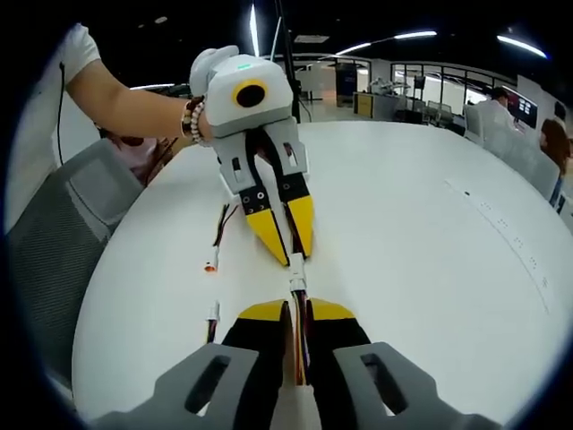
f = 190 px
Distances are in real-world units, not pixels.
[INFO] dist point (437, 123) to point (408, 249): 5437 millimeters
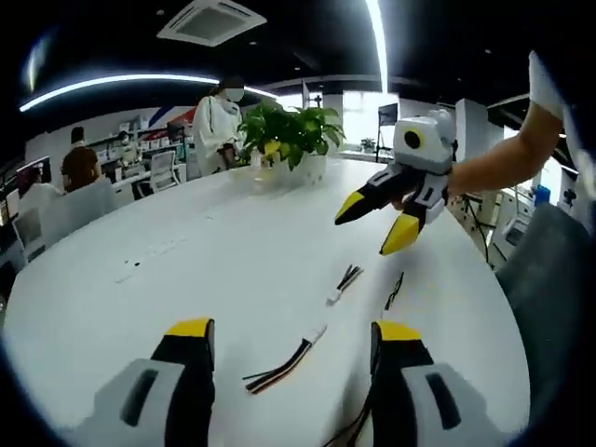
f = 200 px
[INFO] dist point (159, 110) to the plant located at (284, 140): 5926 millimeters
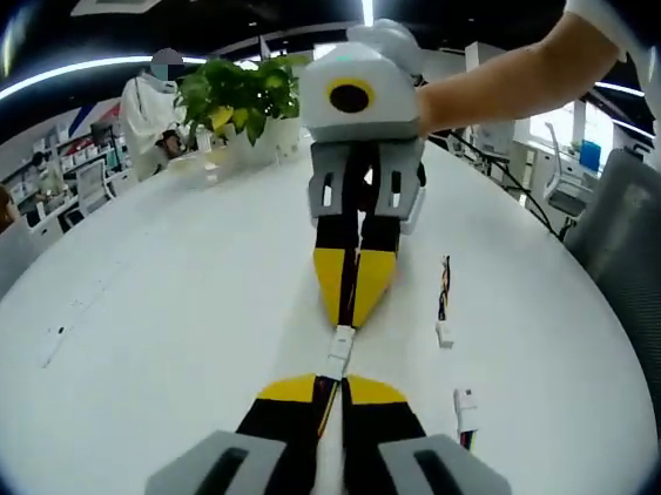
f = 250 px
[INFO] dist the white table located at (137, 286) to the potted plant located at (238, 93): 456 millimeters
